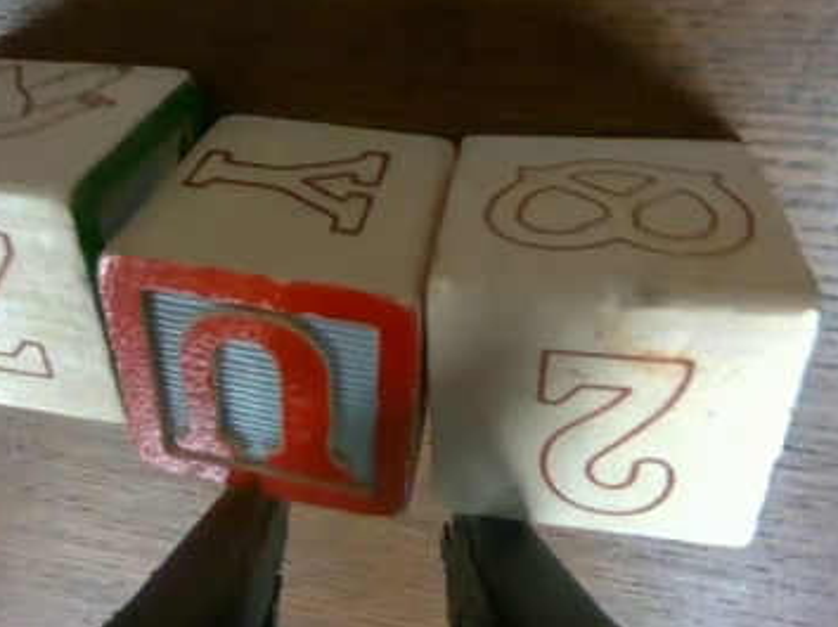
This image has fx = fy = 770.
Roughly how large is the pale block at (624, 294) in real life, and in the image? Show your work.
Physical size ~ 3.9 cm
Endpoints: (595, 529), (644, 139)
Size in pixels = sqrt((644 - 595)**2 + (529 - 139)**2) = 393 px
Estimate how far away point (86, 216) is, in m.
0.07
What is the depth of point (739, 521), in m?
0.07
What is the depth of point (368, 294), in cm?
6.4
